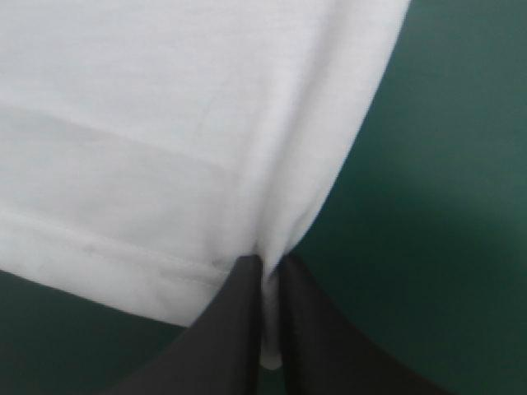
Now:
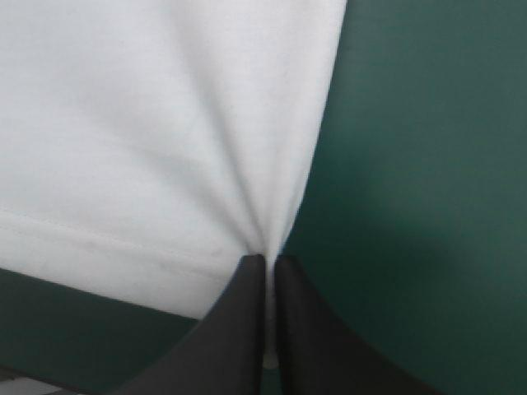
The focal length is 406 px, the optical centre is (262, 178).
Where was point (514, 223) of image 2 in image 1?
out of view
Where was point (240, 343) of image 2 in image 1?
on the gripper
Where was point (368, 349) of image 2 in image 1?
on the gripper
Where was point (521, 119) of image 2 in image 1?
out of view
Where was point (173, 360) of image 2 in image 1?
on the gripper
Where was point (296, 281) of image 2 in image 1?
on the gripper
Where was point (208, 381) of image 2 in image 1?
on the gripper
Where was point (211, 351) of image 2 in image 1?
on the gripper
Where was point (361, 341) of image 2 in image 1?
on the gripper
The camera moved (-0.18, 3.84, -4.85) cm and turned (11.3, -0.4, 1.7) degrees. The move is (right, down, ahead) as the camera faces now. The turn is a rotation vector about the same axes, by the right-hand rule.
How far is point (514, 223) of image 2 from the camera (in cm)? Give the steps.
In image 1: out of view, so can't triangulate
Estimated depth ≈ 15.0 cm
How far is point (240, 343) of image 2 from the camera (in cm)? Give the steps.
In image 1: it moves with the camera, so can't triangulate
Estimated depth ≈ 7.4 cm
